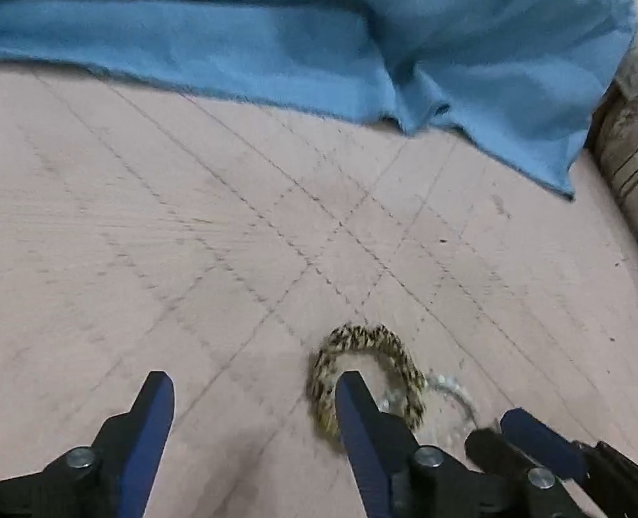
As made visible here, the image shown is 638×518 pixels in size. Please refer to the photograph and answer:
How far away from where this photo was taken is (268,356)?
167mm

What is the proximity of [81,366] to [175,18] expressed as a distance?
0.801ft

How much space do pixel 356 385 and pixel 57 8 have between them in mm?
317

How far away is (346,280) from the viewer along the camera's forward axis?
20.3 centimetres

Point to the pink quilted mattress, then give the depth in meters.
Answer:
(3, 247), 0.140 meters

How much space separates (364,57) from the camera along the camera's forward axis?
0.306 meters

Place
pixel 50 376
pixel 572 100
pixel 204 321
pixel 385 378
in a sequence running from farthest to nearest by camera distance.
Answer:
1. pixel 572 100
2. pixel 385 378
3. pixel 204 321
4. pixel 50 376

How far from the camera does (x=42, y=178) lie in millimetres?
166

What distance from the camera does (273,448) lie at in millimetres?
148

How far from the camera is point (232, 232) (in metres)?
0.192

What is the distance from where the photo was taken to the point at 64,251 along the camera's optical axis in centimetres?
15.3

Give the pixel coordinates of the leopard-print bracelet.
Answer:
[365,343]

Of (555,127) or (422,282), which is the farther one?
(555,127)

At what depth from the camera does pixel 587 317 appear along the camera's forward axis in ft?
0.917

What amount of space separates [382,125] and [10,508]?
12.24 inches

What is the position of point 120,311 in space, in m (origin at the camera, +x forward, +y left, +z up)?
(0.151, 0.084, -0.022)

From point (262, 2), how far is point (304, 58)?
57 mm

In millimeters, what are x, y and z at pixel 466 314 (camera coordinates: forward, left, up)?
(226, -91, -32)

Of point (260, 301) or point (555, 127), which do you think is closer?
point (260, 301)
